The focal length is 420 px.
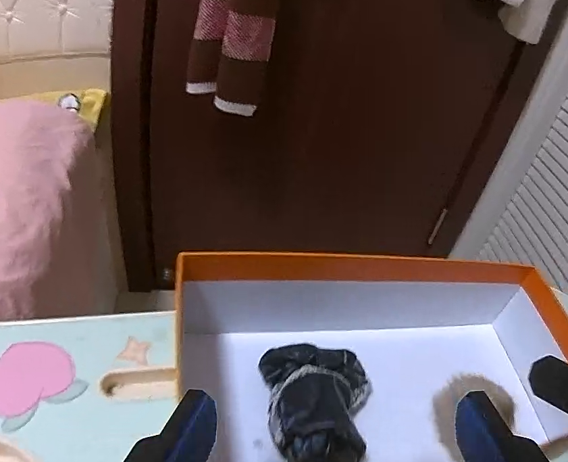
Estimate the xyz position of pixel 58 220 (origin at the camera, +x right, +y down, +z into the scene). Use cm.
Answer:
(-30.2, -2.3, 49.8)

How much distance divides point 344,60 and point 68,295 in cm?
59.1

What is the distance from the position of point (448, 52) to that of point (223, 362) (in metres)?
0.707

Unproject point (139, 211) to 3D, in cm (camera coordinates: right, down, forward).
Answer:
(-30.6, -4.8, 84.6)

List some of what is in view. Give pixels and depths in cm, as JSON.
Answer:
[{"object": "orange box", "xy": [201, 297], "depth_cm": 22.4}]

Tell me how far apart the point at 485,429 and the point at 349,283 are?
158mm

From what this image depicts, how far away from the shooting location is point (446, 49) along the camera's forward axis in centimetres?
68.7

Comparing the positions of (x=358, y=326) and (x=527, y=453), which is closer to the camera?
(x=527, y=453)

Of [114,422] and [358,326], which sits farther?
[358,326]

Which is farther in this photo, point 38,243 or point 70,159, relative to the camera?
point 70,159

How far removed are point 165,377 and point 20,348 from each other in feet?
0.328

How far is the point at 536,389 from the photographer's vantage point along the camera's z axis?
0.477 ft

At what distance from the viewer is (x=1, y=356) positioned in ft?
0.685

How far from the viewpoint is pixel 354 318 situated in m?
0.258

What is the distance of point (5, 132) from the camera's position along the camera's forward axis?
0.533m

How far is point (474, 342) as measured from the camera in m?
0.280

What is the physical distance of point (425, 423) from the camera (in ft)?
0.726

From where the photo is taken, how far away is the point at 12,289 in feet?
1.282
